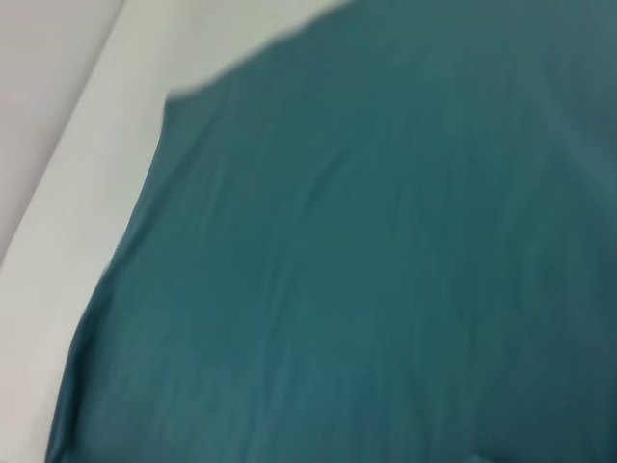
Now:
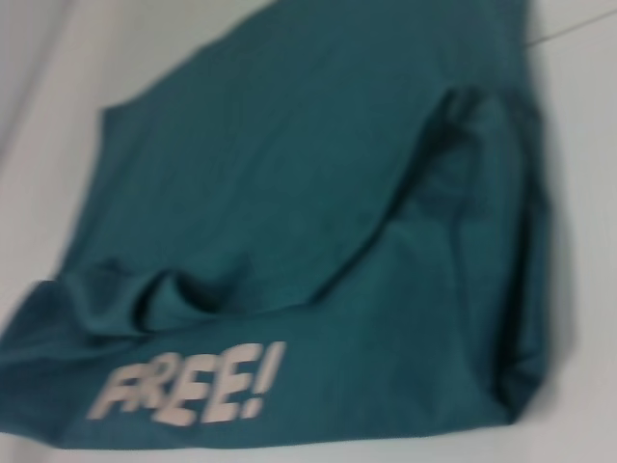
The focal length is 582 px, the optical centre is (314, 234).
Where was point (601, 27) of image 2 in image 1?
out of view
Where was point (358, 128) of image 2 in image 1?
[450, 153]
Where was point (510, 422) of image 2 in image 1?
out of view
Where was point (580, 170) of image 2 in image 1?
out of view
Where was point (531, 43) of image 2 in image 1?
out of view
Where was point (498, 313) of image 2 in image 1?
out of view
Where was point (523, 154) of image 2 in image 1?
out of view
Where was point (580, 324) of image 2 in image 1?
out of view
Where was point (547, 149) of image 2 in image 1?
out of view
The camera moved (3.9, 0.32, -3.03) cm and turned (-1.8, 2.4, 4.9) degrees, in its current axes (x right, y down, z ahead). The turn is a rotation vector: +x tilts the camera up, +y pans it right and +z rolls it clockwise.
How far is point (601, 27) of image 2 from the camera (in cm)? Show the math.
In image 1: out of view, so can't triangulate
Estimated depth ≈ 34.0 cm
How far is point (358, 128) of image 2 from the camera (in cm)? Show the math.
In image 1: (450, 153)
Lens distortion: small
Corrected for the turn = (450, 153) rotated by (1.8, -2.4, -4.9) degrees = (417, 125)
Parallax in x = 417 - 358 = 59 px
Pixels from centre = 417 - 314 = 103 px
Depth = (focal length * move right - pixels from centre * move ahead) / parallax = (582 * 3.9 - 103 * (-3.03)) / 59 = (2269.8 - (-312.09)) / 59 = 2581.89 / 59 = 43.8 cm
